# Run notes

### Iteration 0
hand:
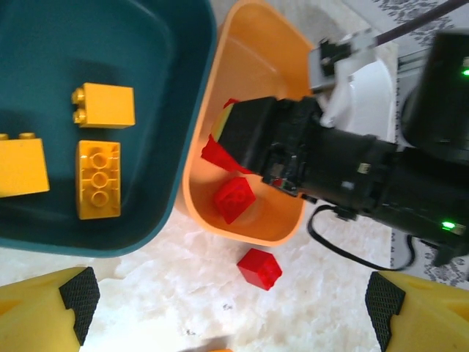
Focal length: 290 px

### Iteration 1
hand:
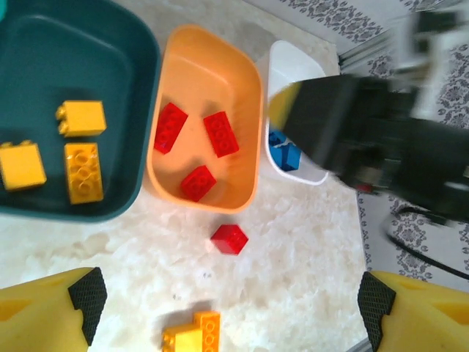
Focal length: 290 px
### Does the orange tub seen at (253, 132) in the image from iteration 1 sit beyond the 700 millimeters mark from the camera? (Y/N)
N


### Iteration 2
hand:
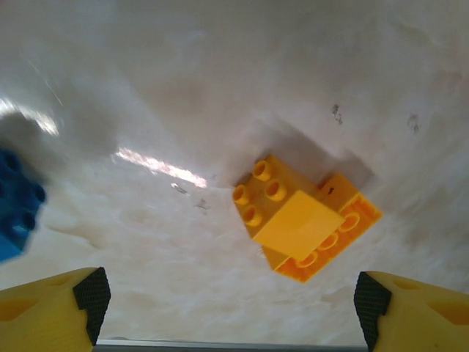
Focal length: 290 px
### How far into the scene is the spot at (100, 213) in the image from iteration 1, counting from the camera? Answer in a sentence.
The camera is 298 millimeters from the spot at (100, 213) in the image from iteration 1.


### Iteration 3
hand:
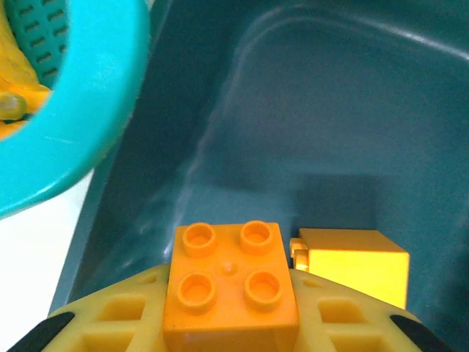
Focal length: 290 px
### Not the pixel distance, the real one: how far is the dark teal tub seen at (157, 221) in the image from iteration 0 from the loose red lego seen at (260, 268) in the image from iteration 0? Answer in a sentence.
My estimate is 157 millimeters.

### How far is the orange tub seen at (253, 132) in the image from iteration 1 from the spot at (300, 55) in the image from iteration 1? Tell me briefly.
Straight line: 212 millimeters.

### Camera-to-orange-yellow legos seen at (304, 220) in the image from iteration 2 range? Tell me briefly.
Close to 130 millimeters.

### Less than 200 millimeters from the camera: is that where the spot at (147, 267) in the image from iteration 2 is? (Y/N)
Y

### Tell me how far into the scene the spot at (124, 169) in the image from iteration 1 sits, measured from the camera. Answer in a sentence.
I'd say 338 millimeters.

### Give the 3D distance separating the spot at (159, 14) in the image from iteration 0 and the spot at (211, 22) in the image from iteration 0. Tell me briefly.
Looks like 64 millimeters.

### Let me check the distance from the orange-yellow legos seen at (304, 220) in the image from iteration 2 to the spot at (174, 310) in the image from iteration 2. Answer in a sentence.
It's about 119 millimeters.

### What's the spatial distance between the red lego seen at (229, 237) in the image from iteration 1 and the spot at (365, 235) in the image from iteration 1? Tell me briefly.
roughly 510 millimeters

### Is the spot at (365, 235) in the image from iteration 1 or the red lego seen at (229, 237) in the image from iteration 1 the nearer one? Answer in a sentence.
That would be the red lego seen at (229, 237) in the image from iteration 1.

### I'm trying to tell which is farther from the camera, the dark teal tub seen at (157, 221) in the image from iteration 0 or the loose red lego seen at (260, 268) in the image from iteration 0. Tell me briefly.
The loose red lego.

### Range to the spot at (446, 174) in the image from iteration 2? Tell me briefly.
195 millimeters or so.

